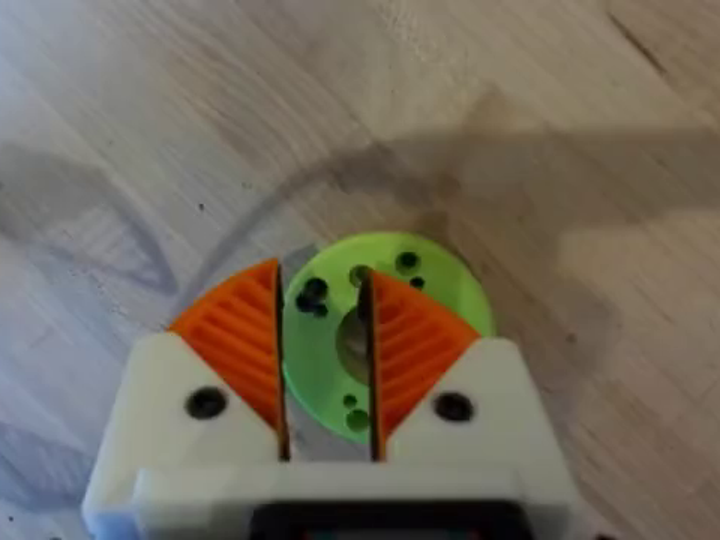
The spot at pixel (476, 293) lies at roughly 8.1 in from the camera.
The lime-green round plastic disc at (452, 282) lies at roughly 8.0 in from the camera.
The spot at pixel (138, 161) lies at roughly 9.4 in from the camera.
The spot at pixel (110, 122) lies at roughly 9.3 in from the camera.
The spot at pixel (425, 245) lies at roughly 8.0 in from the camera.
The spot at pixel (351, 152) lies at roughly 9.0 in from the camera.
